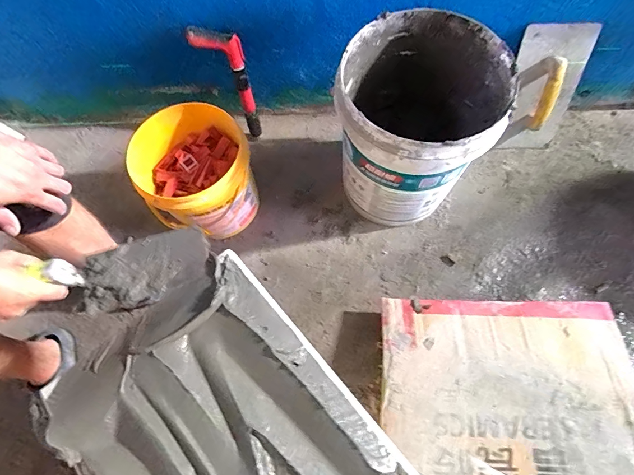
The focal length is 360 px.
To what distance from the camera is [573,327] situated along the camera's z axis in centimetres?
73.1

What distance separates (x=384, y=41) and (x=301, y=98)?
0.334m

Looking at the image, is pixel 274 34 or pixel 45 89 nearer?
pixel 274 34

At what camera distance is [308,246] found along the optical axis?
906 millimetres

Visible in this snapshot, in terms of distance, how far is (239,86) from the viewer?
2.963 feet

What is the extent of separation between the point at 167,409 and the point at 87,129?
3.235ft

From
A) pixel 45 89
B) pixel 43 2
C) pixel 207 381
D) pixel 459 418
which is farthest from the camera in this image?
pixel 45 89

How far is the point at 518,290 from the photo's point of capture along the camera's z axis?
84.1 cm

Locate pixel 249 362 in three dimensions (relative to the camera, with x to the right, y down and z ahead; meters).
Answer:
(-0.084, 0.154, 0.443)

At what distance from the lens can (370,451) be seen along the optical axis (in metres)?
0.402

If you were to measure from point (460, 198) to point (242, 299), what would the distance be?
2.260 feet

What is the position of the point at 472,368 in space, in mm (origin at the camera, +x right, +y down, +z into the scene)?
(304, 256, 704)

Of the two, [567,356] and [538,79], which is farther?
[538,79]

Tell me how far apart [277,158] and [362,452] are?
0.768m

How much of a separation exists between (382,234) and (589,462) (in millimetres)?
578

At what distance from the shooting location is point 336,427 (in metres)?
0.408

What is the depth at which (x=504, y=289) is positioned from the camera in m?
0.843

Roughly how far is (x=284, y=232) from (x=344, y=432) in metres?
0.586

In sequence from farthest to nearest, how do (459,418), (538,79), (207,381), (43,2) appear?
(538,79), (43,2), (459,418), (207,381)

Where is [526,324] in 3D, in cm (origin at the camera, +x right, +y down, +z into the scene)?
(43.1, 17.9, 74.1)

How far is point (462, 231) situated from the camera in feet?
2.962

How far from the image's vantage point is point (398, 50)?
743 millimetres

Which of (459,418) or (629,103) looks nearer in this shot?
(459,418)
